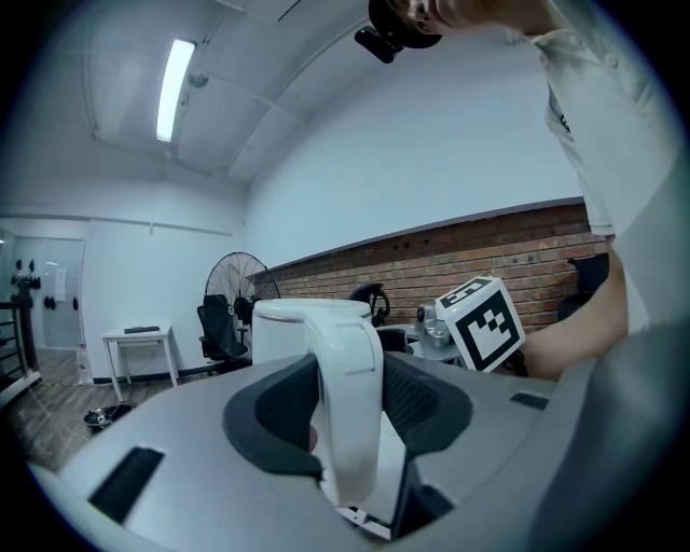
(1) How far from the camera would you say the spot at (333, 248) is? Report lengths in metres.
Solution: 1.1
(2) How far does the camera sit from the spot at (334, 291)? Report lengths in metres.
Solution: 1.3
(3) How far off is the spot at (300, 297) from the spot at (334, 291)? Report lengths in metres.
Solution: 0.5
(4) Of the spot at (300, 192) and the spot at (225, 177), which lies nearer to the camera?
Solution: spot at (300, 192)
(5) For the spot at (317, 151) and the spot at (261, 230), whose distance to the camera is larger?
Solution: spot at (261, 230)
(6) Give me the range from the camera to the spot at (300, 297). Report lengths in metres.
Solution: 1.6
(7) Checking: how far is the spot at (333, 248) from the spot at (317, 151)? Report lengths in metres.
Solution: 1.0
